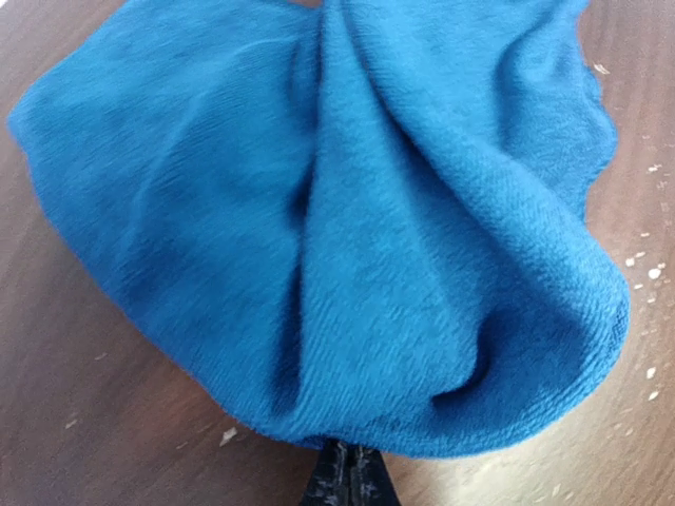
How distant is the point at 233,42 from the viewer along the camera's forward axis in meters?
0.126

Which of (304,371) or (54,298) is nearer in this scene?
(304,371)

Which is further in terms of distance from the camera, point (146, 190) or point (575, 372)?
point (146, 190)

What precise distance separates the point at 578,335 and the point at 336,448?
70 mm

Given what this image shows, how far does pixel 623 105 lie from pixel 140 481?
259mm

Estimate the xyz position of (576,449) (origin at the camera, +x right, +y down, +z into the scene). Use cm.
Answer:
(8.2, 6.6, 9.7)

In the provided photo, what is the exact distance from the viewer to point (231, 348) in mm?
97

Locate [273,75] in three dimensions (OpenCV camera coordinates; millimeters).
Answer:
(-28, -71, 120)

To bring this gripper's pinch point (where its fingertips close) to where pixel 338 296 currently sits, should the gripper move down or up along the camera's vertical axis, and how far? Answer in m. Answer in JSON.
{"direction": "up", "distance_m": 0.044}

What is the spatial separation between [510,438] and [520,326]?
30 mm

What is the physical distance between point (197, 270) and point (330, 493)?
0.075 m

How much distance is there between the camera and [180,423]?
101mm

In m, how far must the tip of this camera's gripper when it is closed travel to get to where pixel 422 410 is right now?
0.025

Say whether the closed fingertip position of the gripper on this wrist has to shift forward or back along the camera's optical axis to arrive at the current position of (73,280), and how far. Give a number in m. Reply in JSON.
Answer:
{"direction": "forward", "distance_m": 0.018}

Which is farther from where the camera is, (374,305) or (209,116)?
(209,116)

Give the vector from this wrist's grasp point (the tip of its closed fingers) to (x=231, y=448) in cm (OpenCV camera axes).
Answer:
(-3.8, 0.7, 0.7)

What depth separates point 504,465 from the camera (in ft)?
0.318

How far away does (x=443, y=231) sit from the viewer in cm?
10.2

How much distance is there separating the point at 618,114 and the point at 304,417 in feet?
0.586

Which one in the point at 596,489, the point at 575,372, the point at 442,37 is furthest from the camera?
the point at 442,37

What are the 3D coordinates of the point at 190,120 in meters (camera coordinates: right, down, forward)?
(-0.058, -0.053, 0.116)

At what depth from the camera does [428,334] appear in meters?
0.090

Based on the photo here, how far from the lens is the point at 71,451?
9.8cm

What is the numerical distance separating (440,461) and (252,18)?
0.623ft

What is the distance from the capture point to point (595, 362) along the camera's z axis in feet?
0.258

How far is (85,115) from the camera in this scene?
0.119 m

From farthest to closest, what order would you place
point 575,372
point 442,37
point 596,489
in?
1. point 442,37
2. point 596,489
3. point 575,372
